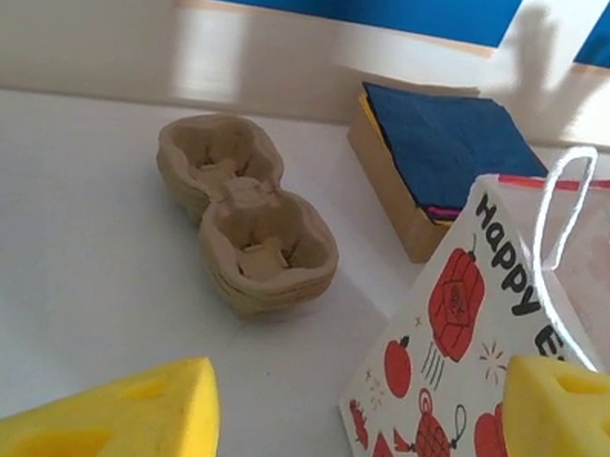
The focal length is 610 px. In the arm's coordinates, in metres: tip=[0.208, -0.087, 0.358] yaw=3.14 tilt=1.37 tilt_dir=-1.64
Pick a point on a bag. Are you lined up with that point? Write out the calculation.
Bag: at (472, 333)
Going straight down, the gripper lands: below the picture
Offset right in the picture ≈ 0.107 m
Offset up in the picture ≈ 0.134 m
Picture right, in the arm's axes = (cos(yaw), sin(yaw)) = (cos(3.14), sin(3.14)) = (-1.000, 0.002)
Picture up, in the arm's axes = (-sin(yaw), cos(yaw)) = (-0.002, -1.000)
Move = offset right * picture right + offset up * picture up = 0.107 * (-1.000, 0.002) + 0.134 * (-0.002, -1.000) = (-0.107, -0.134) m
Goal = tip + move = (0.208, -0.087) + (-0.107, -0.134) = (0.101, -0.221) m
Length of the move = sqrt((-0.107)^2 + (-0.134)^2) = 0.171 m
Lined up (within 0.02 m)? 0.171 >= 0.02, so no
